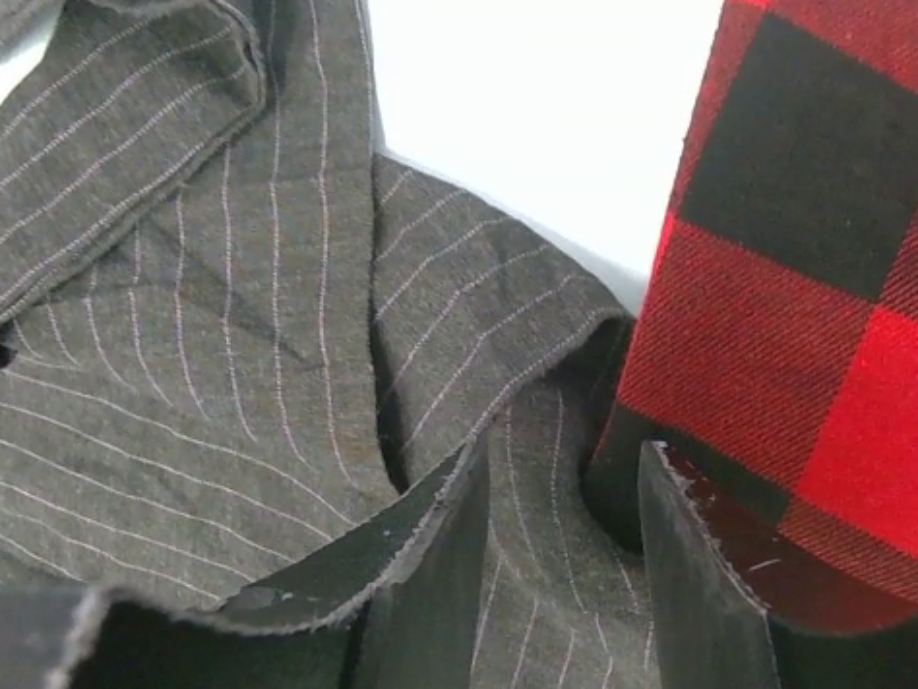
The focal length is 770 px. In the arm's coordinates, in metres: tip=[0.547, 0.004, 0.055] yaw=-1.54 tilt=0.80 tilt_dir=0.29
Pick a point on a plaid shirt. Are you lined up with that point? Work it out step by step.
Plaid shirt: pixel (911, 291)
Where the gripper would land if lowered straight down: (585, 420)
Offset right in the picture: about 0.065 m
Offset up in the picture: about 0.030 m
Picture right, in the arm's axes = (cos(yaw), sin(yaw)) = (cos(-1.54), sin(-1.54)) = (0.031, -1.000)
Picture up, in the arm's axes = (-sin(yaw), cos(yaw)) = (1.000, 0.031)
Move = offset right * picture right + offset up * picture up = 0.065 * (0.031, -1.000) + 0.030 * (1.000, 0.031) = (0.032, -0.064) m
Target = tip + move = (0.547, 0.004) + (0.032, -0.064) = (0.579, -0.060) m
Length of the move = sqrt(0.032^2 + (-0.064)^2) = 0.072 m
Lined up (within 0.02 m)? 0.072 >= 0.02, so no
